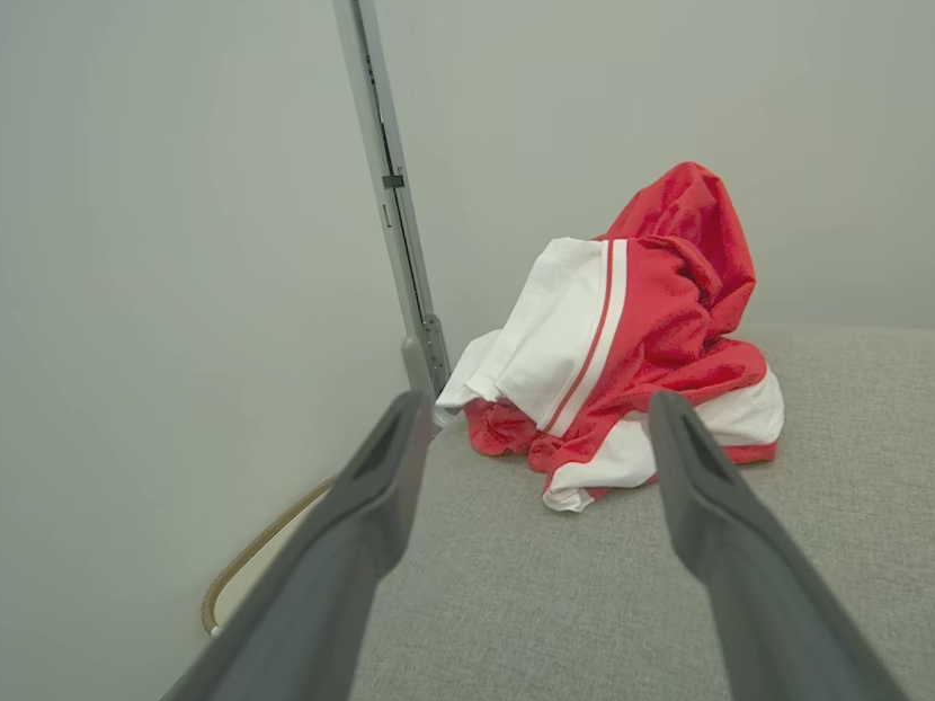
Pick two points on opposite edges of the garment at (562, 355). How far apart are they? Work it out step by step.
Real size: about 23.6 cm
Opposite edges: (444, 388), (745, 305)
Size in the image = sqrt((745 - 444)^2 + (388 - 305)^2) = 312 px
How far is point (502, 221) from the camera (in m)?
0.904
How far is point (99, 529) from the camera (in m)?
0.493
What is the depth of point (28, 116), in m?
0.417
